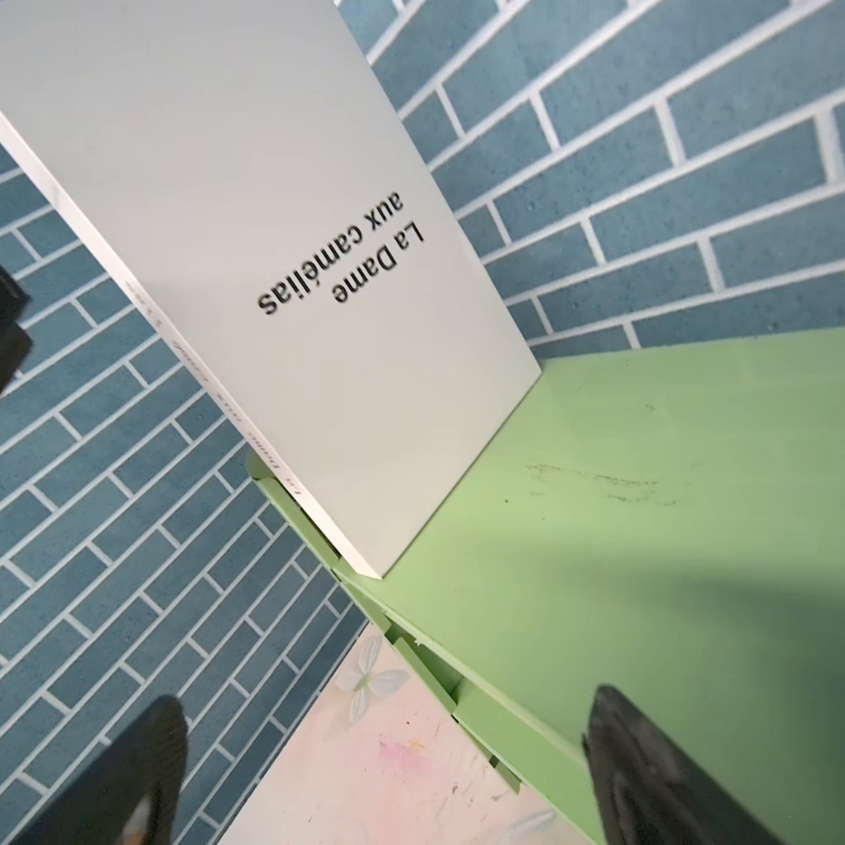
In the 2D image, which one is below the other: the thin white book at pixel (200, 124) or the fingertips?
the fingertips
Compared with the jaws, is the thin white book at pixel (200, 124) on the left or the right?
left
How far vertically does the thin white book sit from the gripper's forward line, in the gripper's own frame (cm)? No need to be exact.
11 up
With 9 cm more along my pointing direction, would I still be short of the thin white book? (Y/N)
Y
